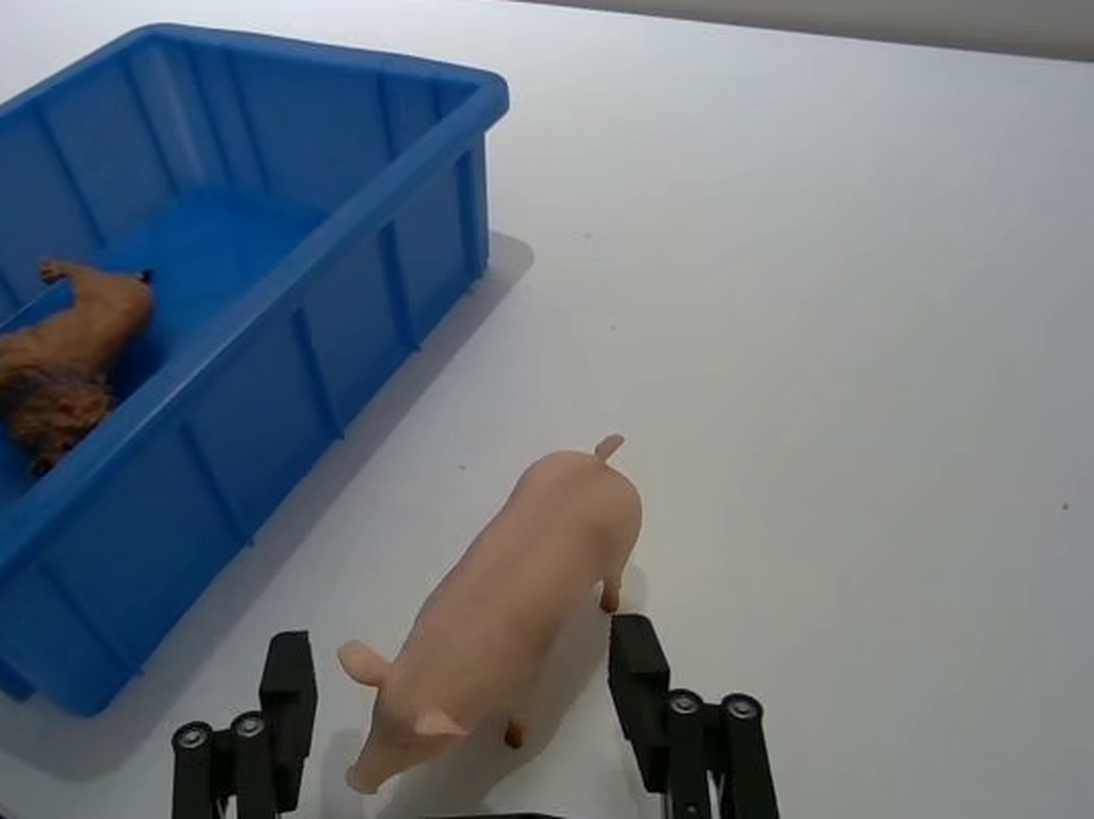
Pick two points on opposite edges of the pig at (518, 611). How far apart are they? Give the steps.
Actual size ≈ 8.5 cm
Edges: (346, 776), (638, 498)
Apparent size = √((638 - 346)² + (776 - 498)²) = 403 px
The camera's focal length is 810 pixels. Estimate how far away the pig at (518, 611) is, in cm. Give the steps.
Distance = focal length × actual size / apparent size = 810 × 8.5 / 403 = 17.1 cm
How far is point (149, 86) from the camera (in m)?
0.337
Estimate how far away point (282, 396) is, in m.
0.225
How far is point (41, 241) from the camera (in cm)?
31.7
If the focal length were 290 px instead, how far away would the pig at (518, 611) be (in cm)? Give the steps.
Distance = focal length × actual size / apparent size = 290 × 8.5 / 403 = 6.1 cm
